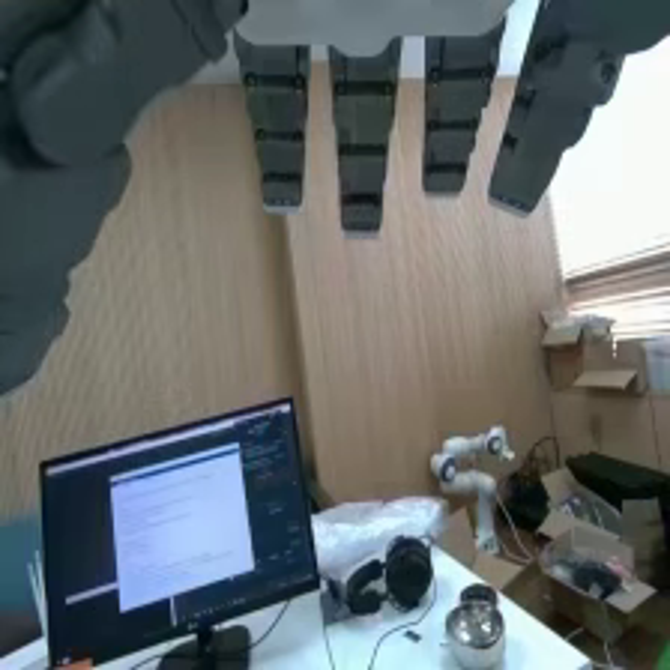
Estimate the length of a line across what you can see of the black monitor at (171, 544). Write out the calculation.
Physical span ≈ 53.6 cm
Opposite edges: (47, 560), (308, 527)
Apparent span = √((308 − 47)² + (560 − 527)²) = 263 px
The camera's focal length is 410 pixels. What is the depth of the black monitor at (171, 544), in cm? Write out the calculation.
Depth = focal length × physical span / apparent span = 410 × 53.6 / 263 = 83.6 cm
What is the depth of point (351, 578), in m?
1.001
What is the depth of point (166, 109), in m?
2.556
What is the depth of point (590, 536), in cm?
205.0
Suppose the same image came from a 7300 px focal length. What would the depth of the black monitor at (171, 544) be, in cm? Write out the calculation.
Depth = focal length × physical span / apparent span = 7300 × 53.6 / 263 = 1487.8 cm
